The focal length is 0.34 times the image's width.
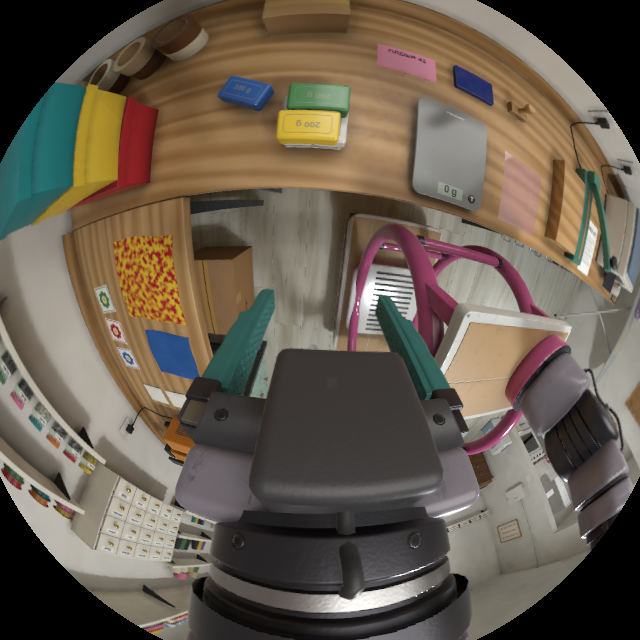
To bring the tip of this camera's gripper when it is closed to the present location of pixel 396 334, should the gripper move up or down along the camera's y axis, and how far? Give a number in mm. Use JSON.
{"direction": "down", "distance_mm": 23}

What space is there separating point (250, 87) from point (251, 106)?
43 mm

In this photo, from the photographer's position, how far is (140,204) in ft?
1.077

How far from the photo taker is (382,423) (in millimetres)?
33

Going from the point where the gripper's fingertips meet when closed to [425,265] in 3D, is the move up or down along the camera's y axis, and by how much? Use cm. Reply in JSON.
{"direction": "up", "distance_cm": 8.7}

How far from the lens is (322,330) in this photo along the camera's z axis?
1.433m

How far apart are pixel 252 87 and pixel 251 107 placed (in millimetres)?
43

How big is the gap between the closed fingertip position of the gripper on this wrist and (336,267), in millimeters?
1085

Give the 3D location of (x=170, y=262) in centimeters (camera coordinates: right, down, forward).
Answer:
(-35.2, -13.5, 40.8)

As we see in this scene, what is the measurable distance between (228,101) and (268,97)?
0.078m

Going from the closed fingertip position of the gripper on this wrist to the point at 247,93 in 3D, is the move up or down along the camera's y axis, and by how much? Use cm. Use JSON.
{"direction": "up", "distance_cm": 38.2}

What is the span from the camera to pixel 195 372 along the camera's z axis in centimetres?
58.6

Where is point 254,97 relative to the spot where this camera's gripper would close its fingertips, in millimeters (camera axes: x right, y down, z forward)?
(-118, -371, 47)

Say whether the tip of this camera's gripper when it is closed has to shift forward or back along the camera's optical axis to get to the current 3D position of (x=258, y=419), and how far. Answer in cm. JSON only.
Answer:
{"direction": "back", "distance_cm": 11.3}

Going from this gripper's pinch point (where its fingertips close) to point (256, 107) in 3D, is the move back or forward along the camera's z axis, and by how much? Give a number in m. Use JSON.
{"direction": "forward", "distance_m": 0.066}

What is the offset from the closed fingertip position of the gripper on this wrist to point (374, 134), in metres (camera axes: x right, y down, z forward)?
(0.095, -0.325, 0.113)

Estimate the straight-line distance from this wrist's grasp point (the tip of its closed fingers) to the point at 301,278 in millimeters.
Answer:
1109

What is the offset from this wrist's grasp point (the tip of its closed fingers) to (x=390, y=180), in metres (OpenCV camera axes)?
(0.127, -0.246, 0.159)

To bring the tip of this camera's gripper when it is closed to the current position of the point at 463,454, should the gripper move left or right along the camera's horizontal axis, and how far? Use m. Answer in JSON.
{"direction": "right", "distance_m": 0.036}

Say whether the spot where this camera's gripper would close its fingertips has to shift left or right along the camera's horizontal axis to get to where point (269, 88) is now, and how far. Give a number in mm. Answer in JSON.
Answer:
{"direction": "left", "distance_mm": 93}
